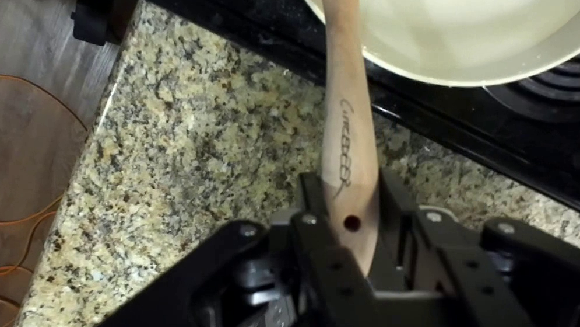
estimated 3D distance, the surface at (11, 93) to the floor @ (9, 142) = 143 millimeters.
depth excess of the floor @ (9, 142) over the surface at (531, 136) = 800 millimeters.
distance from camera to the surface at (11, 93) = 1149 millimeters.
less depth (the surface at (2, 237) vs the surface at (315, 229)) = The surface at (315, 229).
the surface at (355, 211) vs the surface at (287, 281) depth delta = 36 millimeters.
depth of the surface at (6, 9) = 1092 millimeters.
